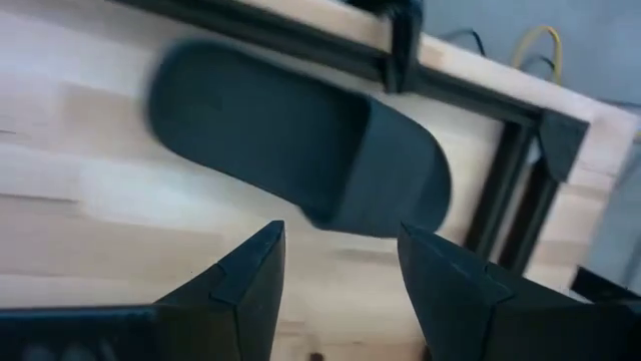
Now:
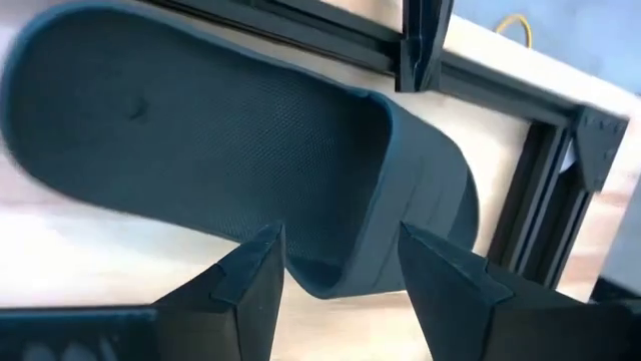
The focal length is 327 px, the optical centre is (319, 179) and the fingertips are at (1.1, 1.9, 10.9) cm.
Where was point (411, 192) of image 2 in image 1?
[386, 165]
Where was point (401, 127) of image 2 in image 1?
[379, 118]
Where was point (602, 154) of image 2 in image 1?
[566, 151]
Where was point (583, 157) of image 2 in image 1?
[547, 152]
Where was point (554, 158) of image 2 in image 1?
[521, 152]
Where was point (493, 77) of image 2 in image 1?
[463, 85]
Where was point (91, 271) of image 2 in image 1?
[174, 202]
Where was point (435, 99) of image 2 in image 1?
[417, 100]
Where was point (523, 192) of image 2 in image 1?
[493, 177]
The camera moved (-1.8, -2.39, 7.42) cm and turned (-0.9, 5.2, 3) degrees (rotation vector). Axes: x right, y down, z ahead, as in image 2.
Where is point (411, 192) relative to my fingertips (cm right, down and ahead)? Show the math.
Match in image 1: (386, 165)
Lens distortion: small
Corrected for the turn = (386, 165) rotated by (0.9, -5.2, -3) degrees = (355, 157)
Disparity in x = 355 - 411 = -56 px
Pixels from centre = 355 - 319 = 36 px
Depth = (focal length * move right - pixels from centre * move ahead) / disparity = (327 * (-1.8) - 36 * 7.42) / (-56) = (-588.6 - 267.12) / (-56) = -855.72 / (-56) = 15.3 cm
Right of the camera = (x - centre x) * depth / focal length = (411 - 319) * 15.3 / 327 = 4.3 cm
Down from the camera = (y - centre y) * depth / focal length = (192 - 179) * 15.3 / 327 = 0.6 cm
Offset = (right, down, depth) - fingertips = (4.3, 0.6, 15.3) - (1.1, 1.9, 10.9) = (3.2, -1.3, 4.4) cm
Is that point where the fingertips would close? no
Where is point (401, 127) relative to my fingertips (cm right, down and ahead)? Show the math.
Match in image 1: (379, 118)
Lens distortion: small
Corrected for the turn = (379, 118) rotated by (0.9, -5.2, -3) degrees = (346, 111)
Disparity in x = 346 - 401 = -55 px
Pixels from centre = 346 - 319 = 27 px
Depth = (focal length * move right - pixels from centre * move ahead) / disparity = (327 * (-1.8) - 27 * 7.42) / (-55) = (-588.6 - 200.34) / (-55) = -788.94 / (-55) = 14.3 cm
Right of the camera = (x - centre x) * depth / focal length = (401 - 319) * 14.3 / 327 = 3.6 cm
Down from the camera = (y - centre y) * depth / focal length = (127 - 179) * 14.3 / 327 = -2.3 cm
Offset = (right, down, depth) - fingertips = (3.6, -2.3, 14.3) - (1.1, 1.9, 10.9) = (2.5, -4.2, 3.4) cm
Is that point where the fingertips would close? no
